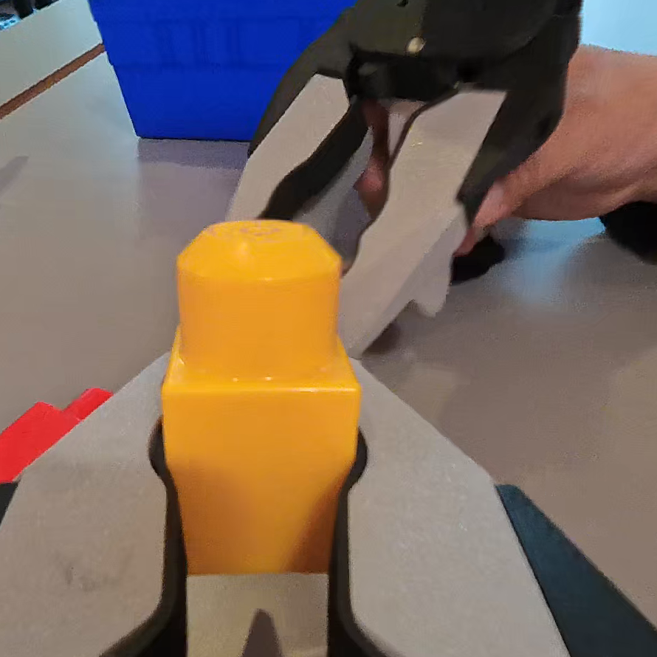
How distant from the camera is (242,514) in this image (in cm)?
9.8

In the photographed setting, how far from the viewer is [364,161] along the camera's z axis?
24.7 centimetres

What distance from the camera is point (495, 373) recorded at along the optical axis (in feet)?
0.846

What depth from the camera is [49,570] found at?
0.070 metres

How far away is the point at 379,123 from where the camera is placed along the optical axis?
0.822 feet

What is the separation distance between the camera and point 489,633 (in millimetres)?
69

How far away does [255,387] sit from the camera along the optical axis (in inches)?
3.58

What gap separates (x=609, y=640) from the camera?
0.228 feet
